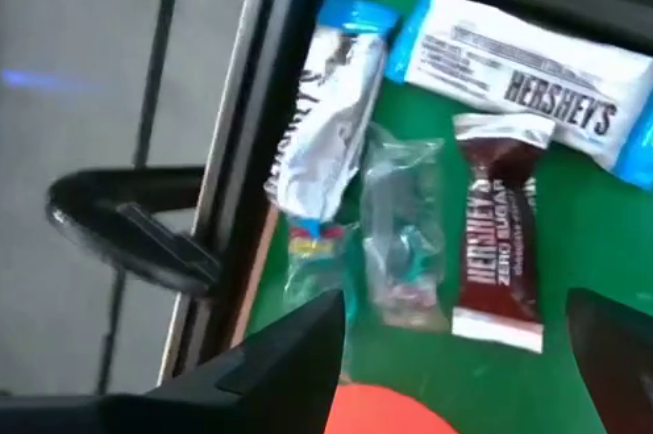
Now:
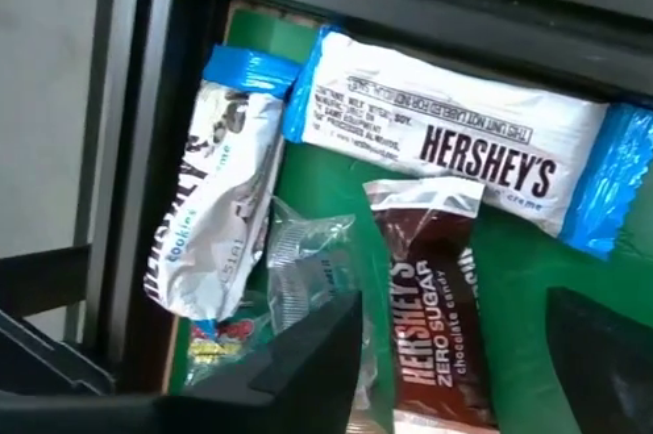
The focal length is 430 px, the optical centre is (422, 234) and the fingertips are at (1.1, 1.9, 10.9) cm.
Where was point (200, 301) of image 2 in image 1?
[309, 204]
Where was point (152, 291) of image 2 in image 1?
[271, 193]
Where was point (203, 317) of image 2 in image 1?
[310, 216]
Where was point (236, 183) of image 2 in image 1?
[342, 107]
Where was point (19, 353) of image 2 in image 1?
[146, 238]
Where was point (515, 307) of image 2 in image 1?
[566, 227]
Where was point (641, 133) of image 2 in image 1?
out of view
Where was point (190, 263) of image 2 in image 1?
[304, 171]
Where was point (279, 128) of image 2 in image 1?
[379, 64]
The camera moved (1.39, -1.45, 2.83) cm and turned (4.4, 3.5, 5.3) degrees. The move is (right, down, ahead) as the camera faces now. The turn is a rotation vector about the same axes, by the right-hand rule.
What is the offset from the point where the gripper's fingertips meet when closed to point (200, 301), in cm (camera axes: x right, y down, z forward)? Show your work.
Same point in image 1: (309, 204)
Lens distortion: small
Corrected for the turn = (309, 204) rotated by (-4.4, -3.5, -5.3) degrees = (280, 249)
Disparity in x = 280 - 200 = 80 px
Pixels from centre = 280 - 422 = -142 px
Depth = (focal length · move right - pixels from centre · move ahead) / disparity = (430 · 1.39 - (-142) · 2.83) / 80 = (597.7 - (-401.86)) / 80 = 999.56 / 80 = 12.5 cm
Right of the camera = (x - centre x) · depth / focal length = (200 - 422) · 12.5 / 430 = -6.5 cm
Down from the camera = (y - centre y) · depth / focal length = (301 - 234) · 12.5 / 430 = 1.9 cm
Offset = (right, down, depth) - fingertips = (-6.5, 1.9, 12.5) - (1.1, 1.9, 10.9) = (-7.6, 0.0, 1.6) cm
Is that point where the fingertips would close? no
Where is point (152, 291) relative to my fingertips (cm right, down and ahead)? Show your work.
Same point in image 1: (271, 193)
Lens distortion: small
Corrected for the turn = (271, 193) rotated by (-4.4, -3.5, -5.3) degrees = (240, 241)
Disparity in x = 240 - 152 = 88 px
Pixels from centre = 240 - 422 = -182 px
Depth = (focal length · move right - pixels from centre · move ahead) / disparity = (430 · 1.39 - (-182) · 2.83) / 88 = (597.7 - (-515.06)) / 88 = 1112.76 / 88 = 12.6 cm
Right of the camera = (x - centre x) · depth / focal length = (152 - 422) · 12.6 / 430 = -7.9 cm
Down from the camera = (y - centre y) · depth / focal length = (291 - 234) · 12.6 / 430 = 1.7 cm
Offset = (right, down, depth) - fingertips = (-7.9, 1.7, 12.6) - (1.1, 1.9, 10.9) = (-9.0, -0.2, 1.7) cm
Is that point where the fingertips would close? no
